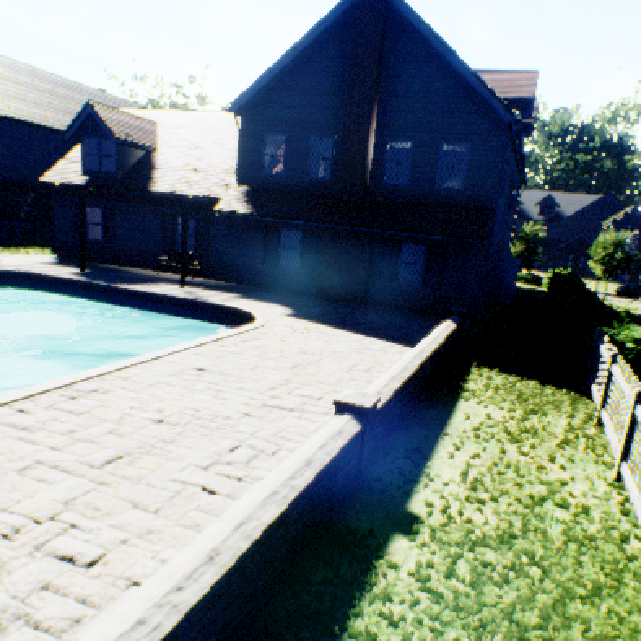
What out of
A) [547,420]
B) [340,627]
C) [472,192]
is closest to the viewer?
[340,627]

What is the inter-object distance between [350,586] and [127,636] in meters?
2.27

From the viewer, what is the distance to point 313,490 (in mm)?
4591

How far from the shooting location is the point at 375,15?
18353 millimetres

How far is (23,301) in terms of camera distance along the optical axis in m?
20.1

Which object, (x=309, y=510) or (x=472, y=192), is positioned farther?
(x=472, y=192)

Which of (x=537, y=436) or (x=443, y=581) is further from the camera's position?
(x=537, y=436)

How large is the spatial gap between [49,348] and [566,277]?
2536cm

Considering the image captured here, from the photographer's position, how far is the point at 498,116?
1781cm

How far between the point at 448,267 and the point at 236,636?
1692 cm

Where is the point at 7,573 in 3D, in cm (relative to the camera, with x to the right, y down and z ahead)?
(-245, 199, 405)

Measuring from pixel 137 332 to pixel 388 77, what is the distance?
41.6 feet

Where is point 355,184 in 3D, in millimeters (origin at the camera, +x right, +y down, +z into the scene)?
(1305, -4930, 19370)

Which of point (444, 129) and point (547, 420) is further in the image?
point (444, 129)

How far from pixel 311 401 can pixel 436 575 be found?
4405 millimetres

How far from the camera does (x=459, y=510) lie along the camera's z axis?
5612 millimetres

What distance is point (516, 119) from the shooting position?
17.1 m

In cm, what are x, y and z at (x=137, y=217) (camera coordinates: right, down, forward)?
(-818, -458, 2393)

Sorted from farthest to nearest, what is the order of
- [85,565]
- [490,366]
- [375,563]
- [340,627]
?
[490,366] > [375,563] > [85,565] > [340,627]

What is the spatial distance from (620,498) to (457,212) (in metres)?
13.5

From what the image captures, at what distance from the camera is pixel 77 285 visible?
19.2 m

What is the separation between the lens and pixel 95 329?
62.9 feet

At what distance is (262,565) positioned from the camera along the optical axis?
3.77 meters
